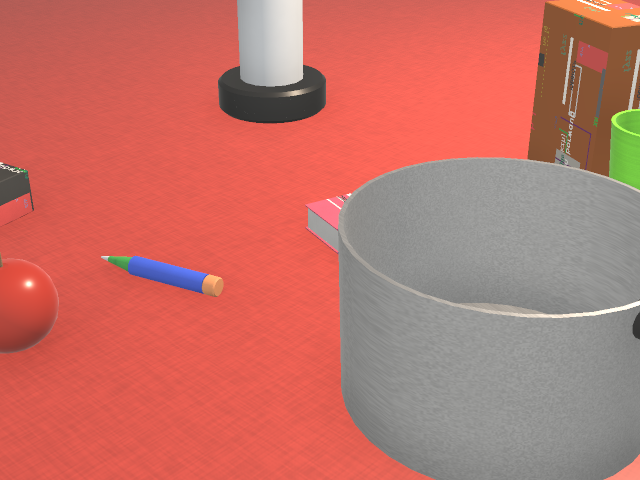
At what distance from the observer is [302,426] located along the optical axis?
54.1 cm

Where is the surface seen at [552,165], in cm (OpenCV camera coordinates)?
(15.3, -4.9, 59.9)

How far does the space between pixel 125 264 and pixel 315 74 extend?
0.42m

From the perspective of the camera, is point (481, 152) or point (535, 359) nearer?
point (535, 359)

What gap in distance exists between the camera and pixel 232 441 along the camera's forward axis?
20.83 inches

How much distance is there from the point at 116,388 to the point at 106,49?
2.576ft

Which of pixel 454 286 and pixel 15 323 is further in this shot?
pixel 454 286

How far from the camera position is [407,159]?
2.969ft

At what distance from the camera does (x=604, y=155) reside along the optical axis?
0.78m

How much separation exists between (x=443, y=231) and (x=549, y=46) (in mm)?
271

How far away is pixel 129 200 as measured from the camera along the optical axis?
82.1 cm

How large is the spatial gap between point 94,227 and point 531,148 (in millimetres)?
409

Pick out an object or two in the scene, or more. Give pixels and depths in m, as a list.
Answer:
- marker (169, 274): 0.678 m

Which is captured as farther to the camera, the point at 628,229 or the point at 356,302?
the point at 628,229

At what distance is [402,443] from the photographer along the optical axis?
0.51 m

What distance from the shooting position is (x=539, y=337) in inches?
17.32

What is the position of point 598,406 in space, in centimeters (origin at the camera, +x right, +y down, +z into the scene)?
(14.3, 8.6, 46.8)

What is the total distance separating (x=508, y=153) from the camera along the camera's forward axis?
36.17 inches
